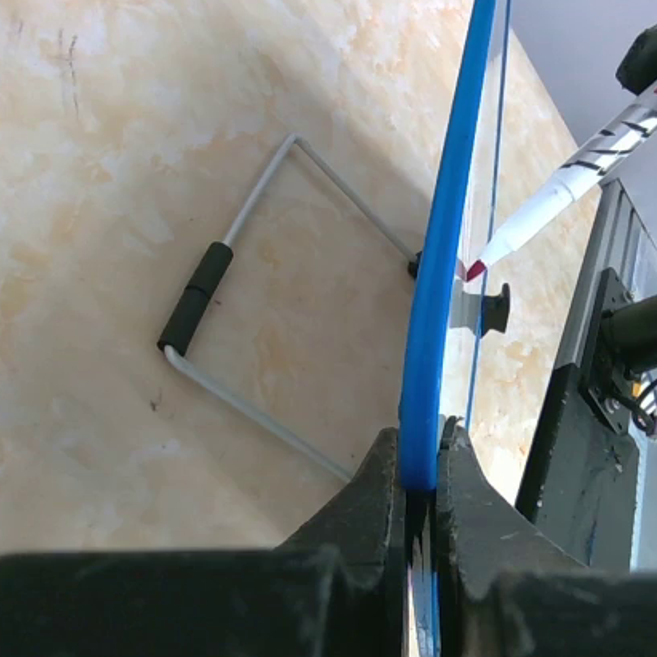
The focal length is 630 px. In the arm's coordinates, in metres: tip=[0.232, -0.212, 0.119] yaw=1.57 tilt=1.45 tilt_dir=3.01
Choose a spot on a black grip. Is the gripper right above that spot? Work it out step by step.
Black grip: pixel (207, 277)
Spot straight below the gripper: (187, 526)
Error right in the picture: about -0.016 m, after correcting for the viewing angle (in raw pixels, the point is right of the landing spot)
Error up in the picture: about 0.096 m
Picture right, in the arm's axes = (cos(yaw), sin(yaw)) = (cos(1.57), sin(1.57)) = (0.001, 1.000)
Picture up, in the arm's axes = (-sin(yaw), cos(yaw)) = (-1.000, 0.001)
Move = error right * picture right + error up * picture up = -0.016 * (0.001, 1.000) + 0.096 * (-1.000, 0.001) = (-0.096, -0.016) m
New position = tip + move = (0.232, -0.212) + (-0.096, -0.016) = (0.136, -0.228) m
Distance to move = sqrt((-0.096)^2 + (-0.016)^2) = 0.097 m
Lined up (within 0.02 m)? 0.097 >= 0.02, so no
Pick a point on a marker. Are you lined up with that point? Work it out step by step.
Marker: pixel (640, 120)
Spot straight below the gripper: (187, 526)
Error right in the picture: about 0.015 m
Error up in the picture: about 0.076 m
Picture right, in the arm's axes = (cos(yaw), sin(yaw)) = (cos(1.57), sin(1.57)) = (0.001, 1.000)
Picture up, in the arm's axes = (-sin(yaw), cos(yaw)) = (-1.000, 0.001)
Move = error right * picture right + error up * picture up = 0.015 * (0.001, 1.000) + 0.076 * (-1.000, 0.001) = (-0.076, 0.015) m
New position = tip + move = (0.232, -0.212) + (-0.076, 0.015) = (0.156, -0.197) m
Distance to move = sqrt((-0.076)^2 + 0.015^2) = 0.077 m
Lined up (within 0.02 m)? 0.077 >= 0.02, so no
